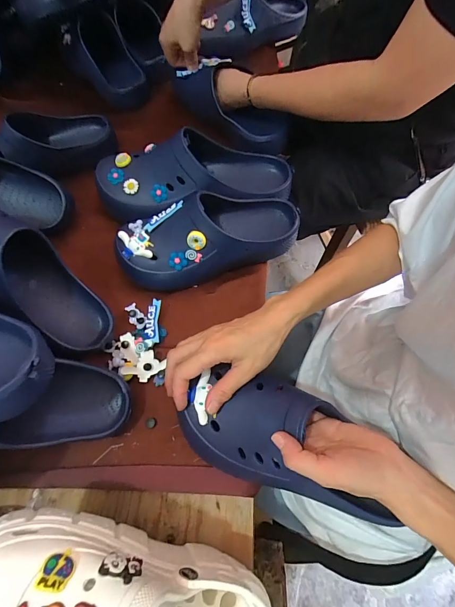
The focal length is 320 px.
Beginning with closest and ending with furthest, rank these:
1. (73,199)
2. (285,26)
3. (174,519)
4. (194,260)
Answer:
(174,519) < (194,260) < (73,199) < (285,26)

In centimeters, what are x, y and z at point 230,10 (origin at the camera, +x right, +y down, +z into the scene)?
(0.6, -58.5, 62.8)

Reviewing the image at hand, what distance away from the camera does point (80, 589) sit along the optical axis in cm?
22.1

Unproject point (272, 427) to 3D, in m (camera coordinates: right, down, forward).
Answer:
(0.043, 0.117, 0.300)

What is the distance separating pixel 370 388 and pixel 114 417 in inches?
12.56

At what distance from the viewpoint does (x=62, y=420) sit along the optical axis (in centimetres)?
36.9

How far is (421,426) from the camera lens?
0.993 feet

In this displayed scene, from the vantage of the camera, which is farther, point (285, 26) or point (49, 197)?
point (285, 26)

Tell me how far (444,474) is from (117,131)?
2.427 feet

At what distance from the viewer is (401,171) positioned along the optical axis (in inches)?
21.37

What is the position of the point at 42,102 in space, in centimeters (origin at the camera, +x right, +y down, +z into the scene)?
(-41.2, -44.8, 71.3)

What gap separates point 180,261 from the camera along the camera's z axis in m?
0.433

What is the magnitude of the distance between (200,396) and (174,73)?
0.602 meters

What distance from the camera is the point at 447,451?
264 mm

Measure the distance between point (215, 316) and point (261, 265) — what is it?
0.346 ft

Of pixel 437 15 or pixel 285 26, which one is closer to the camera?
pixel 437 15

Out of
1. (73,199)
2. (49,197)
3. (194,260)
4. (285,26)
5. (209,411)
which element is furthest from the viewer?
(285,26)

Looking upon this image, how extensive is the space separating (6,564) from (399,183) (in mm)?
681

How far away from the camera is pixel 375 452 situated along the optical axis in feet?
0.911

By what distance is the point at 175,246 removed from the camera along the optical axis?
0.431m

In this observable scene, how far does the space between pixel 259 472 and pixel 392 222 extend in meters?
0.325

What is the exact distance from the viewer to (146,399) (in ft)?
1.347

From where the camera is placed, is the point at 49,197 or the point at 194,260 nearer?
the point at 194,260
